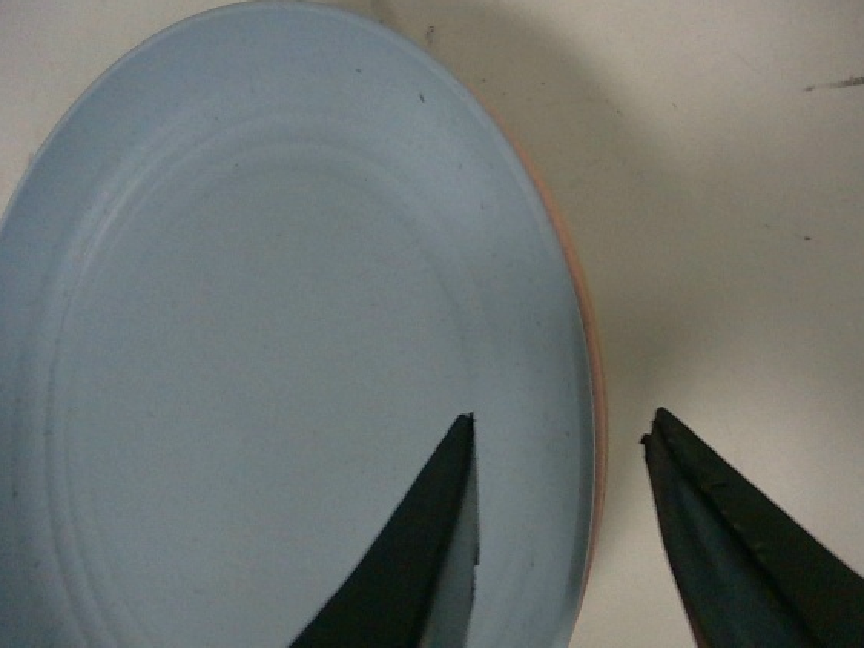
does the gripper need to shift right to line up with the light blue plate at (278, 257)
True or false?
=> false
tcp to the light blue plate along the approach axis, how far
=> around 9.4 centimetres
